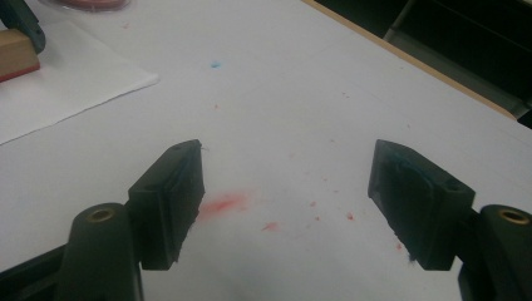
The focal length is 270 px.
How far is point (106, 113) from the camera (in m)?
0.185
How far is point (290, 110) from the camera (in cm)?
24.5
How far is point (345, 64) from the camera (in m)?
0.339
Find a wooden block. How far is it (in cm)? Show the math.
Position in the image: (19, 60)
Edge pixels: (20, 33), (20, 75)
Size in the image = 75 - 33 = 42 px
Actual size ≈ 2.8 cm
Depth = focal length * actual size / size in the image = 270 * 2.8 / 42 = 18.0 cm
